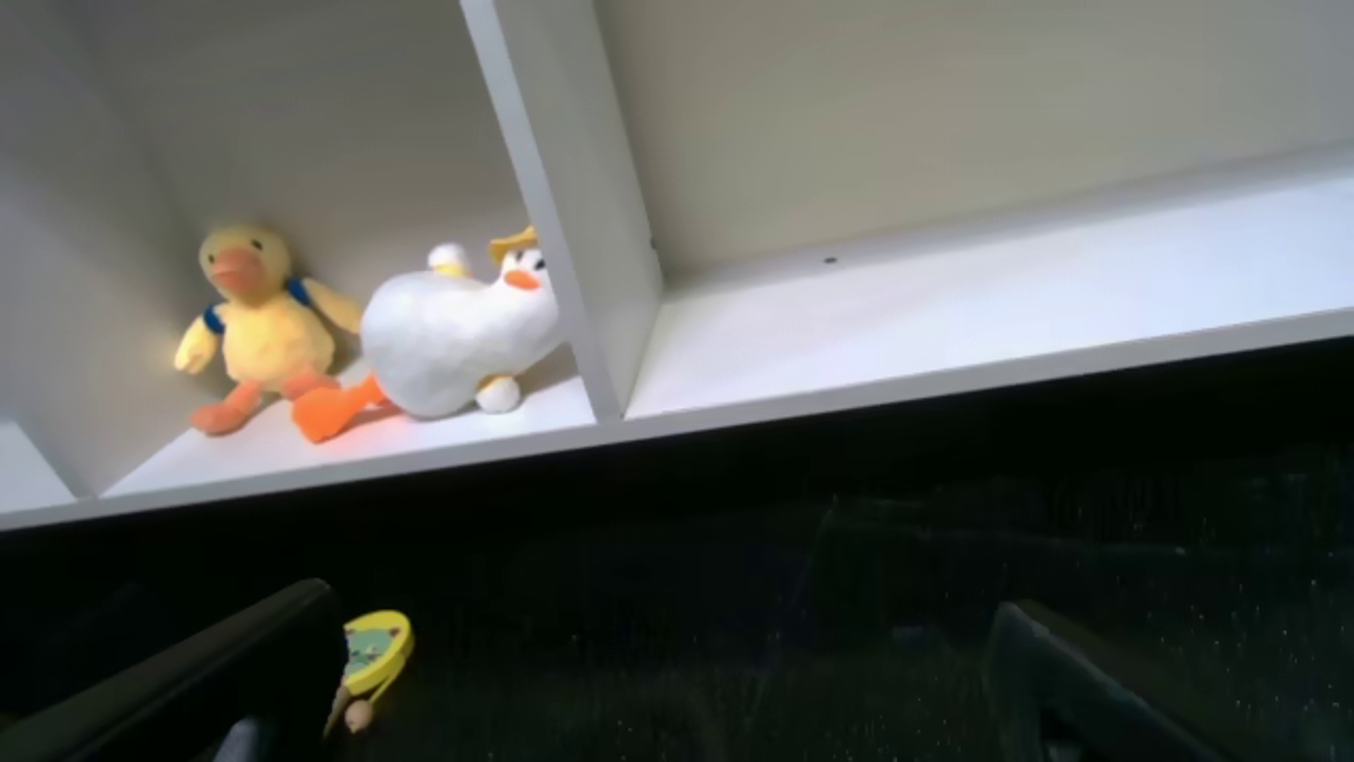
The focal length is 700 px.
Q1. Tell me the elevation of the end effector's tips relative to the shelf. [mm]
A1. 84mm

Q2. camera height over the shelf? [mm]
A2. 155mm

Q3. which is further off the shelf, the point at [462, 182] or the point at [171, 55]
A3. the point at [171, 55]

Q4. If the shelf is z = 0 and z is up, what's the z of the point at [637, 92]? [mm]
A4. 122mm

